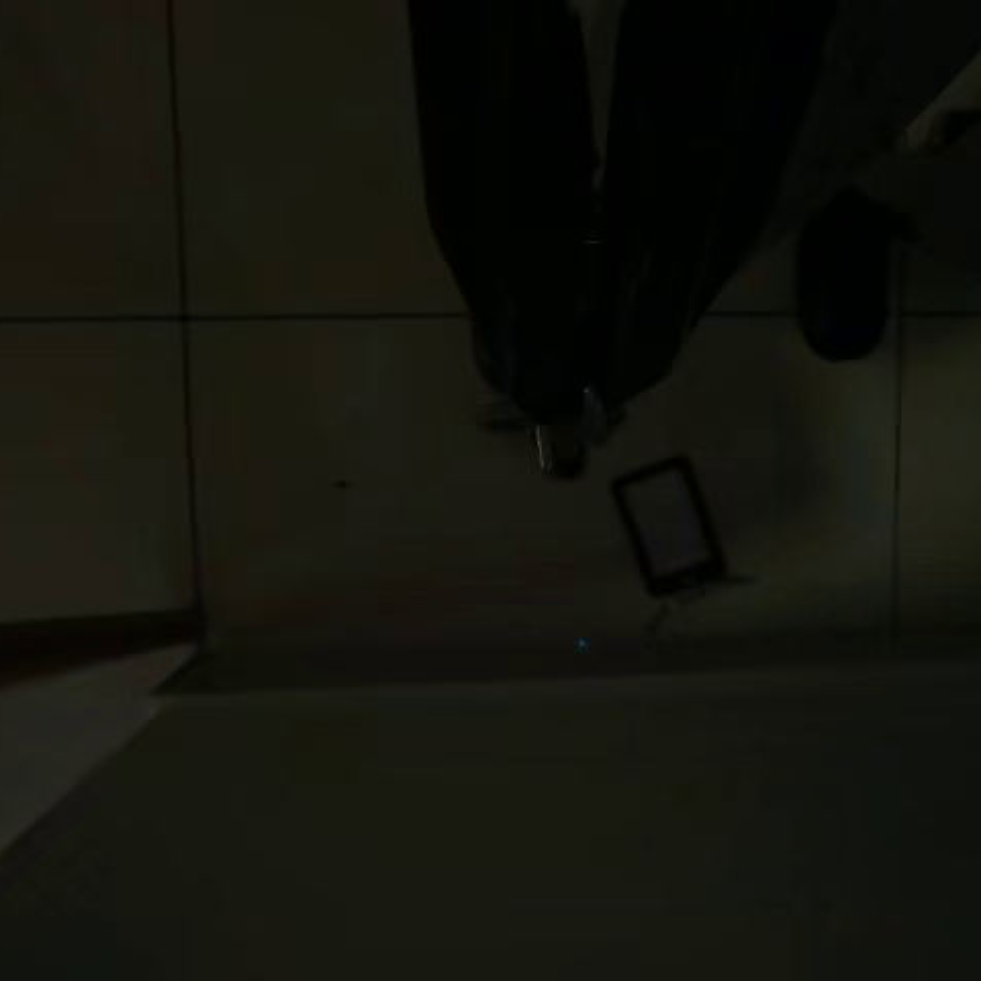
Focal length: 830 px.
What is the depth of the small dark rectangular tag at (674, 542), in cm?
66.3
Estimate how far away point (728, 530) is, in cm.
66.4
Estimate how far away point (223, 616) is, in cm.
67.3
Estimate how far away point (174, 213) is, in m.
0.64
